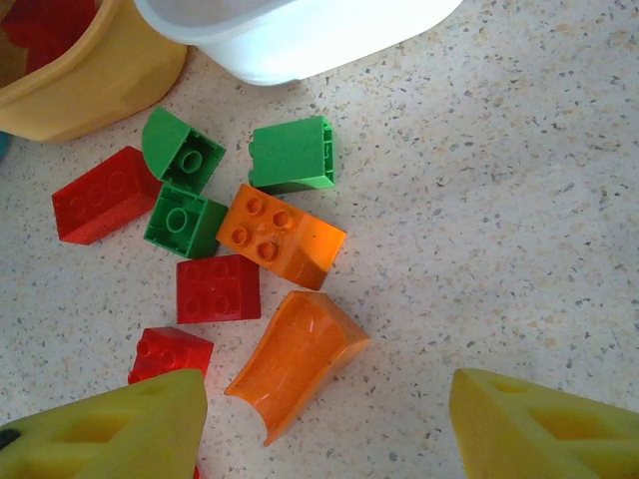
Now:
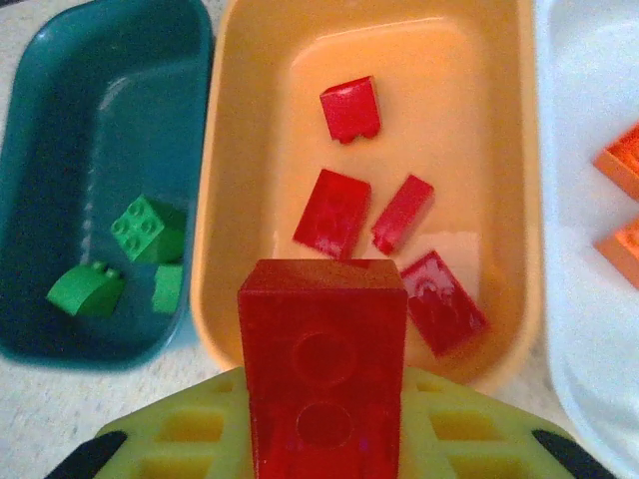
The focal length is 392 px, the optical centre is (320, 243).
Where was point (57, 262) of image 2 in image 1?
out of view
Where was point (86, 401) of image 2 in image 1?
out of view
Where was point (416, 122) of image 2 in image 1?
out of view
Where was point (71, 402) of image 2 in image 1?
out of view
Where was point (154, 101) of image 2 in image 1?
out of view
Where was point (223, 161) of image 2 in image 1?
out of view
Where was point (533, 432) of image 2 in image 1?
on the gripper
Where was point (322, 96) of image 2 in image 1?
out of view
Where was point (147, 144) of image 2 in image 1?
out of view
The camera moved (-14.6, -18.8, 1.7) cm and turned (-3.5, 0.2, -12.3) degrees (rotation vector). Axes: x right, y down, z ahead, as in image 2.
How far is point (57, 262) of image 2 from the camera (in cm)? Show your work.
Match in image 1: out of view, so can't triangulate
Estimated depth: about 29.7 cm
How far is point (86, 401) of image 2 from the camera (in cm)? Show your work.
Match in image 1: out of view, so can't triangulate
Estimated depth: about 29.3 cm
